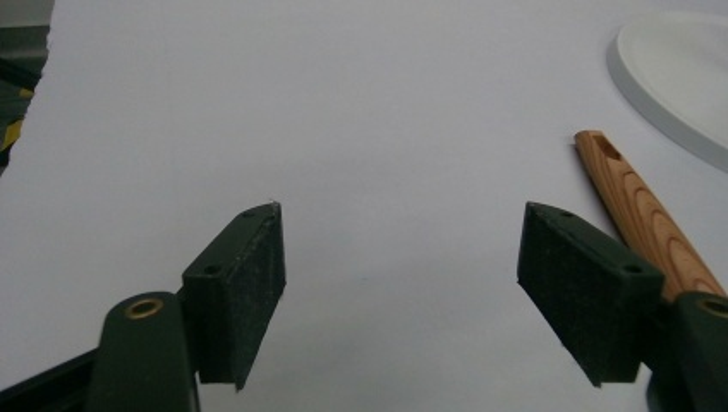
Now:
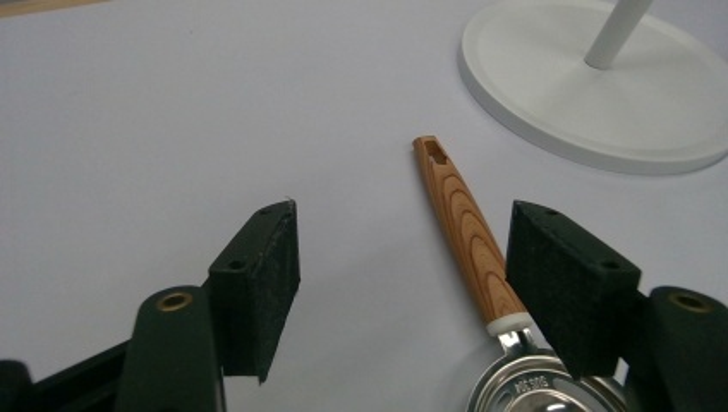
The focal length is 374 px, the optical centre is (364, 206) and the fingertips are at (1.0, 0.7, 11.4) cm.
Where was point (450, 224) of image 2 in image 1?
[637, 223]
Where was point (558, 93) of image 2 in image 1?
[726, 111]
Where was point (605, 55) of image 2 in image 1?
out of view
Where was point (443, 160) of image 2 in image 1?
[616, 156]
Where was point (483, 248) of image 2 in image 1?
[684, 252]
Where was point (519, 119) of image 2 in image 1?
[689, 129]
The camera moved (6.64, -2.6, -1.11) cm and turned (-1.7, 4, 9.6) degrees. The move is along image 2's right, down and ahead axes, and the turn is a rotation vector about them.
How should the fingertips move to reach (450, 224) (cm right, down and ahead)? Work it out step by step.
In image 1: (637, 223)
Lens distortion: small
With the camera's turn undone = (637, 223) rotated by (1.7, -4, -9.6) degrees = (597, 170)
Shift in x = 597 - 450 = 147 px
Pixels from centre = 597 - 364 = 233 px
Depth = (focal length · move right - pixels from centre · move ahead) / shift = (374 · 6.64 - 233 · (-1.11)) / 147 = (2483.36 - (-258.63)) / 147 = 2741.99 / 147 = 18.7 cm
Right of the camera = (x - centre x) · depth / focal length = (450 - 364) · 18.7 / 374 = 4.3 cm
Down from the camera = (y - centre y) · depth / focal length = (224 - 206) · 18.7 / 374 = 0.9 cm
From the fingertips = (right, down, depth) - fingertips = (4.3, 0.9, 18.7) - (1.0, 0.7, 11.4) = (3.3, 0.2, 7.3) cm
Is that point where the fingertips would close? no
